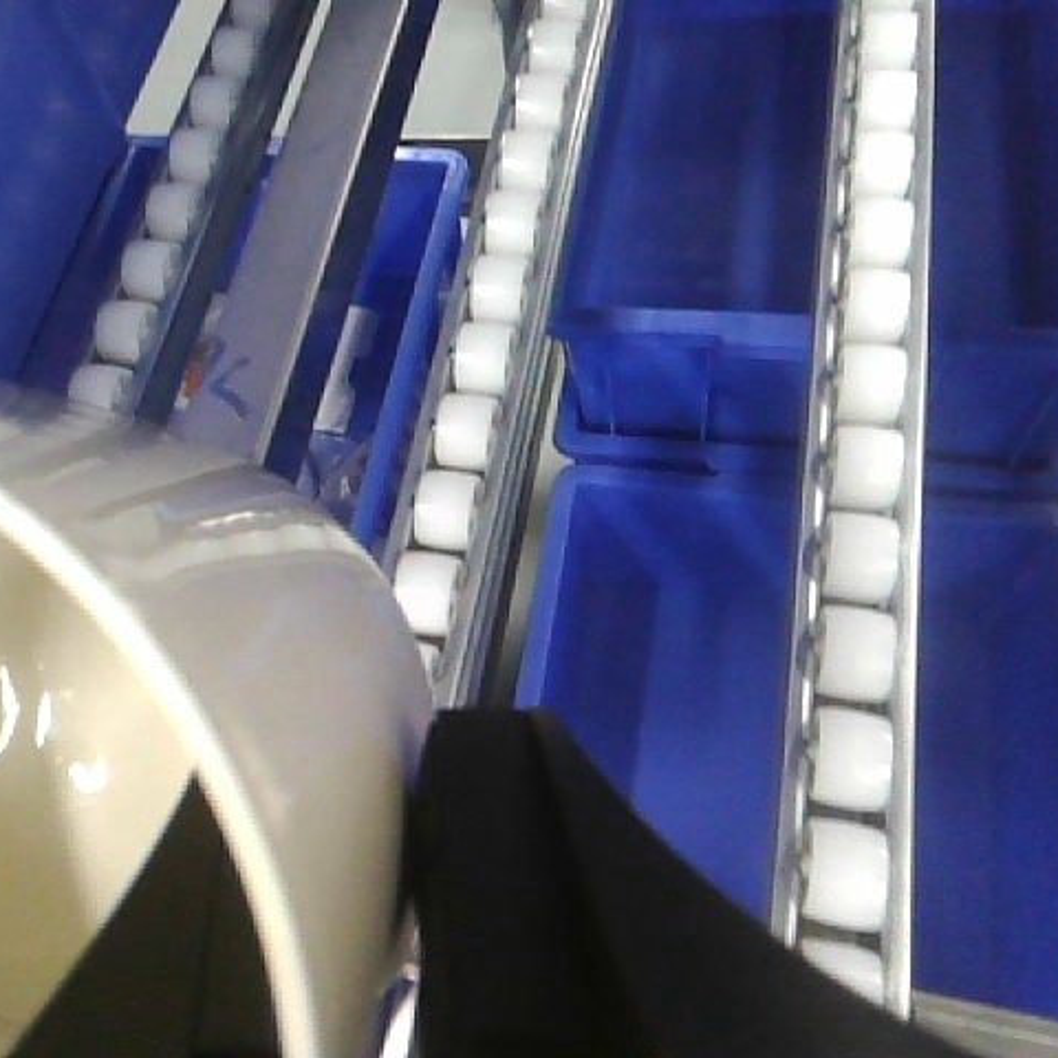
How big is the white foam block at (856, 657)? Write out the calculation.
True span: about 3.2 cm
Edge pixels: (854, 701), (859, 606)
Apparent span = sqrt((859 - 854)^2 + (701 - 606)^2) = 95 px
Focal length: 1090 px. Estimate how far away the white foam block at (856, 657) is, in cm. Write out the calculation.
Distance from the camera = focal length * true span / apparent span = 1090 * 3.2 / 95 = 36.7 cm
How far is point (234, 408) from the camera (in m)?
0.43
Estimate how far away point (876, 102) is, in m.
0.46
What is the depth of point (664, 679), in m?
0.89
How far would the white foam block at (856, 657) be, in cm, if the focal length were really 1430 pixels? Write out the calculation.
Distance from the camera = focal length * true span / apparent span = 1430 * 3.2 / 95 = 48.2 cm
